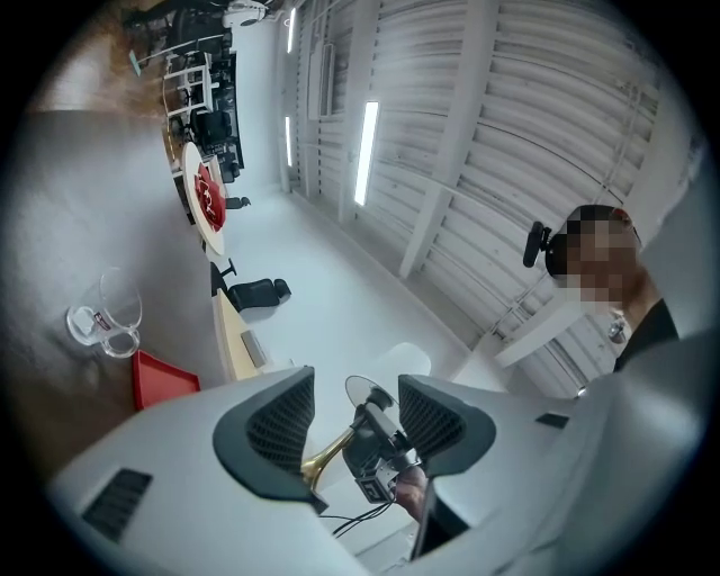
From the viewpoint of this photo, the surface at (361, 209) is eleven feet away.
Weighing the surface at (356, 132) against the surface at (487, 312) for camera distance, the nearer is the surface at (487, 312).
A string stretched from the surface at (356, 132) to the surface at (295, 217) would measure eight feet.
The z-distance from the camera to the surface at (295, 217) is thirteen feet.
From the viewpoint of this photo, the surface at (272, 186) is sixteen feet away.
